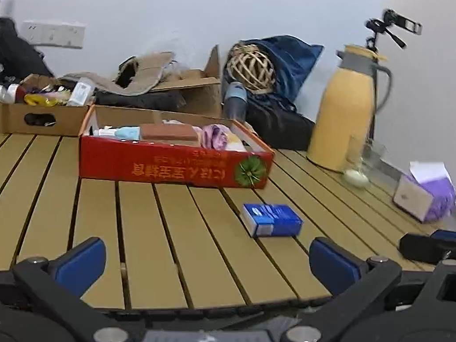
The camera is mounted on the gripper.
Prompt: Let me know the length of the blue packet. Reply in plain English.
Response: around 3.3 inches

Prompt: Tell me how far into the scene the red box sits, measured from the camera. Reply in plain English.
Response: The camera is 20.6 inches from the red box.

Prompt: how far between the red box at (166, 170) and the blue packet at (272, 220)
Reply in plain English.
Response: It's about 7.5 inches.

